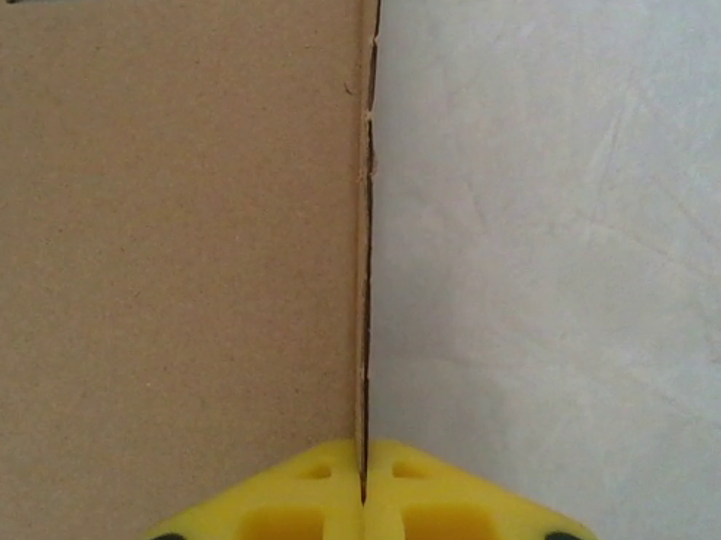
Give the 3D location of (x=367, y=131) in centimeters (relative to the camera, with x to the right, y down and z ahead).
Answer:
(0.2, -3.2, 13.3)

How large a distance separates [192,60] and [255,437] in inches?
3.52

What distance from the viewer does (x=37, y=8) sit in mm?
140

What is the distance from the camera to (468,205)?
0.438 ft

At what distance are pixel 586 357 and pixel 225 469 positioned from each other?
0.085 m

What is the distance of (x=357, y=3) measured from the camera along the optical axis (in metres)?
0.135

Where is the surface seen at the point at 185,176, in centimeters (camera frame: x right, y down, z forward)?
(-4.1, -2.2, 13.3)

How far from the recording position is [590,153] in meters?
0.133

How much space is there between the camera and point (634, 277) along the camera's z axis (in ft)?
0.429

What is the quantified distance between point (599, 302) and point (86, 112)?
0.423ft

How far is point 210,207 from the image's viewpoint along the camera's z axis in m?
0.133

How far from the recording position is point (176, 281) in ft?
0.432

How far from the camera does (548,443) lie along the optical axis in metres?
0.129

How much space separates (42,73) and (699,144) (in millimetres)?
158

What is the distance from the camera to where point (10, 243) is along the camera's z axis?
13.5cm

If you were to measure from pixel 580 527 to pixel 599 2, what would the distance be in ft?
0.396

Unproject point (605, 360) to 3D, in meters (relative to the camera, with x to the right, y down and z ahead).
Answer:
(0.055, 0.020, 0.130)

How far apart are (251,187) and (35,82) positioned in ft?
0.201
